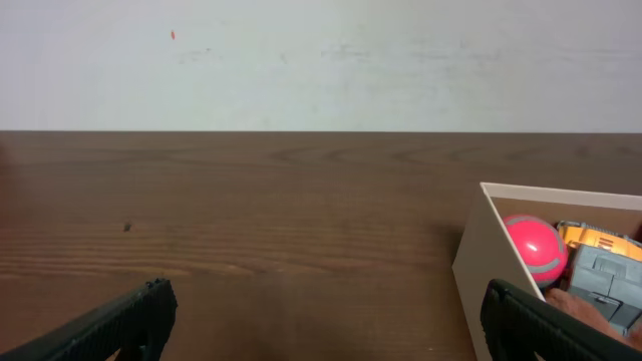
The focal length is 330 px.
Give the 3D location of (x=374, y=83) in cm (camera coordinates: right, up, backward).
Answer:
(8.9, 16.7, -55.8)

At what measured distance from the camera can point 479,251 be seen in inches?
10.44

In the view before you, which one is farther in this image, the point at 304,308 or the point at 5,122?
the point at 5,122

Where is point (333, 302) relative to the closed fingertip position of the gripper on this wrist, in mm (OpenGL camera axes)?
(11, -75, -196)

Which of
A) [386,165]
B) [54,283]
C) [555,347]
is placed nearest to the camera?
[555,347]

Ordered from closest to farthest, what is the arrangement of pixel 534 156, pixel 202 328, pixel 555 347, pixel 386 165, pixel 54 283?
pixel 555 347 → pixel 202 328 → pixel 54 283 → pixel 386 165 → pixel 534 156

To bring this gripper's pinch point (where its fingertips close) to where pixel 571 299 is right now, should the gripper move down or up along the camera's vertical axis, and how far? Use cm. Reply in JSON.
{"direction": "down", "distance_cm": 3.9}

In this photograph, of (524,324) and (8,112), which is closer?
(524,324)

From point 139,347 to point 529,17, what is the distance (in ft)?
2.12

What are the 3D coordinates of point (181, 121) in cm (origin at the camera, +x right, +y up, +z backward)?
(-25.7, 10.7, -58.9)

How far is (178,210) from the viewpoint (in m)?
0.40

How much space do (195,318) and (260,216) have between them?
14.4 cm

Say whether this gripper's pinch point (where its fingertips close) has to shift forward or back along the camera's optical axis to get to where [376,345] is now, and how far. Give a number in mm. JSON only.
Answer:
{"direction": "forward", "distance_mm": 162}

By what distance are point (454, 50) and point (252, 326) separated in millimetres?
510

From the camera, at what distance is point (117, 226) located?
372mm

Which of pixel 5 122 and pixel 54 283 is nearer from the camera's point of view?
pixel 54 283

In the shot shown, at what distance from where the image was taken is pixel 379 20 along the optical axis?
507 mm

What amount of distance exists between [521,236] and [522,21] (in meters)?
0.44

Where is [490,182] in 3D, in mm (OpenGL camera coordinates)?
(244, -1, -473)

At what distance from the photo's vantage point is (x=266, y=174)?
476 millimetres

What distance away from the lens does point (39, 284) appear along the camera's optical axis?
30.0cm

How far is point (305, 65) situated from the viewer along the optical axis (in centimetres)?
54.0

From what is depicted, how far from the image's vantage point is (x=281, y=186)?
1.477 feet

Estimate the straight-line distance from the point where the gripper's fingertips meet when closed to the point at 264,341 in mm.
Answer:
194

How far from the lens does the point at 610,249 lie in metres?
0.24

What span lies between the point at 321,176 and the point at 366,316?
0.761ft

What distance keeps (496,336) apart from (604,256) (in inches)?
8.37
